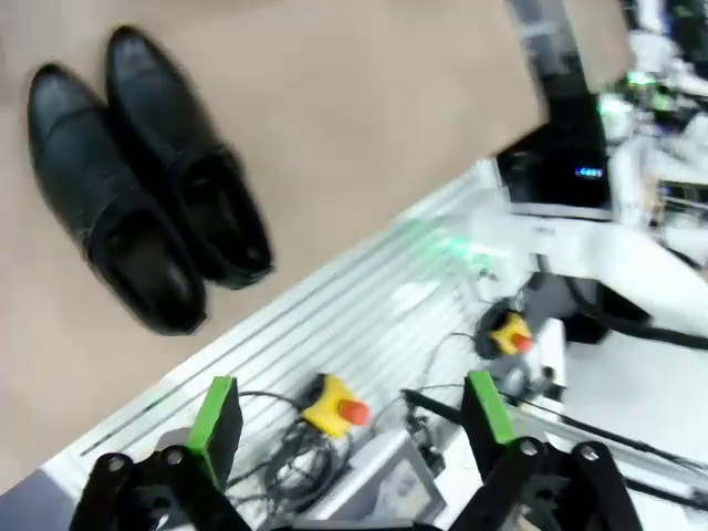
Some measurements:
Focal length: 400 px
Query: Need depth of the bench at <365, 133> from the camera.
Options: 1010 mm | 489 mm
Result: 489 mm
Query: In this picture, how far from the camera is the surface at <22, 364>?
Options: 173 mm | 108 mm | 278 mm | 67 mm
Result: 278 mm
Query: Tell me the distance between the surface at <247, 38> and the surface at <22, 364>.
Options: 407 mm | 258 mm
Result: 407 mm
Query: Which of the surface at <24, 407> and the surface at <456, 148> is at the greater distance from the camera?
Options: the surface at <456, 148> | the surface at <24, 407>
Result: the surface at <456, 148>
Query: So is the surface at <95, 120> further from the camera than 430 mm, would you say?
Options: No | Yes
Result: No
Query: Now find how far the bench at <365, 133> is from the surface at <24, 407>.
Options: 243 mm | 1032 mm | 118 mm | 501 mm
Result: 501 mm
